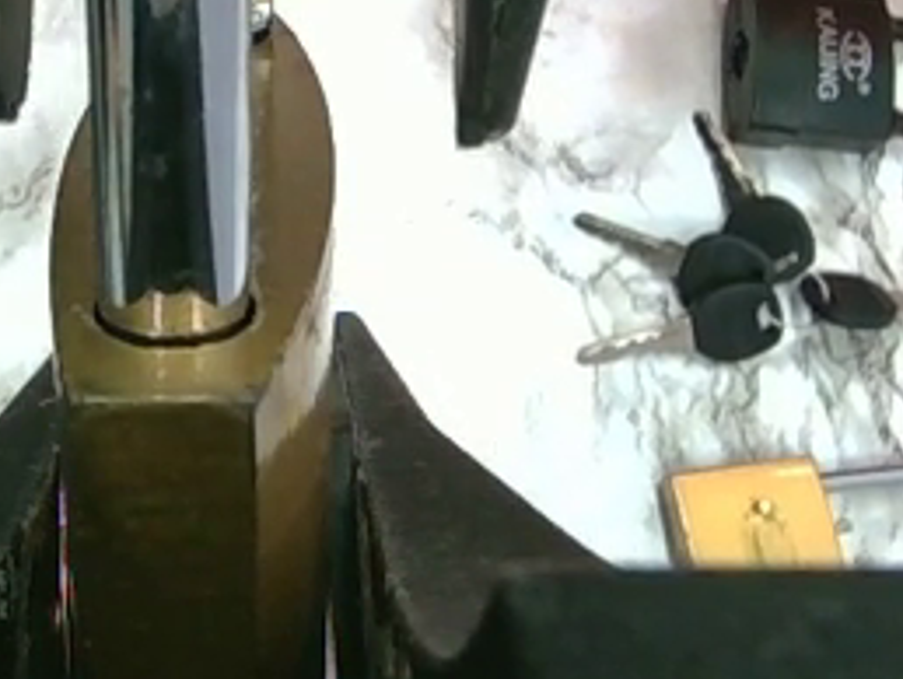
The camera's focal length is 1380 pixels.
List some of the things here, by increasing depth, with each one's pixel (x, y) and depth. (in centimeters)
black key: [736, 323]; 42.7 cm
black key: [719, 260]; 43.1 cm

